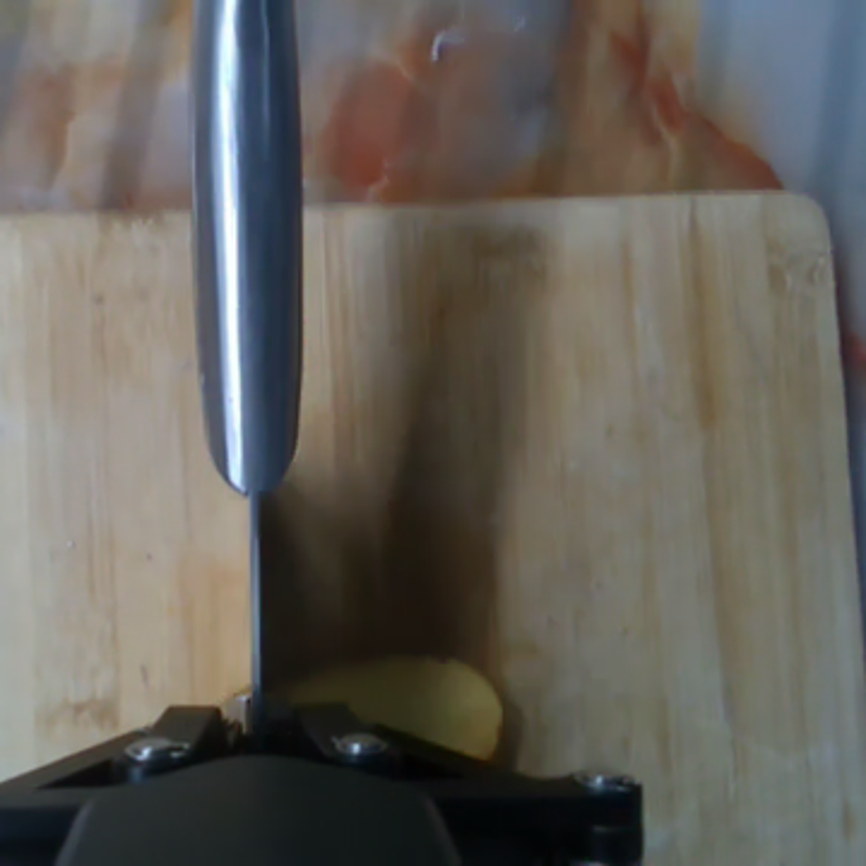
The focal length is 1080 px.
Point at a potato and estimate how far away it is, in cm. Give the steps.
Location: (419, 696)
Endpoints: (331, 669), (502, 720)
Size in the image = √((502 − 331)² + (720 − 669)²) = 178 px
True size ≈ 4.5 cm
Depth = focal length × true size / size in the image = 1080 × 4.5 / 178 = 27.3 cm
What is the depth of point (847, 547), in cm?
28.8
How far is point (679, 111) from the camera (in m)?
0.313
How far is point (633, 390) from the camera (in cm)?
28.8
